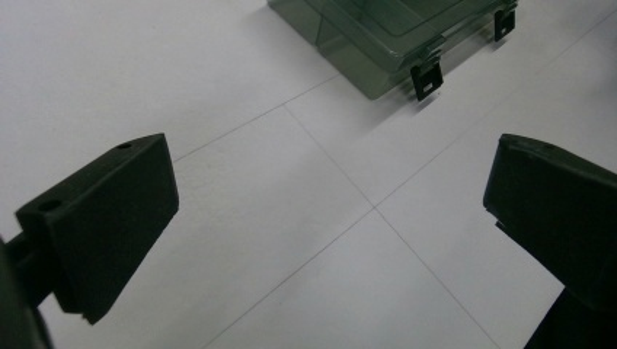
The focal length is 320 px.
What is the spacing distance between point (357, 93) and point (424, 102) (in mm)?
53

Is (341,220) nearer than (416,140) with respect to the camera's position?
Yes

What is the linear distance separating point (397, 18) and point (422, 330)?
0.648 feet

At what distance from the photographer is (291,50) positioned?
0.243 meters

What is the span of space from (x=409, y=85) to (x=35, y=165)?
0.249 meters

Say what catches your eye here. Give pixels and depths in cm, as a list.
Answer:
- box (396, 32): 20.2 cm

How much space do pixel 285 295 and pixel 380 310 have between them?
0.051 m

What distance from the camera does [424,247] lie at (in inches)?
7.39

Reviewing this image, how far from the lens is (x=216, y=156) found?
7.60 inches

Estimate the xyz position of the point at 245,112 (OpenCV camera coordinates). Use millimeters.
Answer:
(-42, -41, 211)

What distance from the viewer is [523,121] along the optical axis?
0.248 meters

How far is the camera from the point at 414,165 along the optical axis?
0.213 meters

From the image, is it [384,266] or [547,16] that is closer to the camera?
[384,266]

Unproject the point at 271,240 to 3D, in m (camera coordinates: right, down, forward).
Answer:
(-0.021, 0.037, 0.175)

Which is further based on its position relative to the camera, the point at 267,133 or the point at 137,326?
the point at 267,133

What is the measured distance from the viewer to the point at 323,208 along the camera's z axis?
0.620 feet

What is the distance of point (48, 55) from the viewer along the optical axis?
0.205 meters

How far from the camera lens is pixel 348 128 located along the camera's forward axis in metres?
0.218
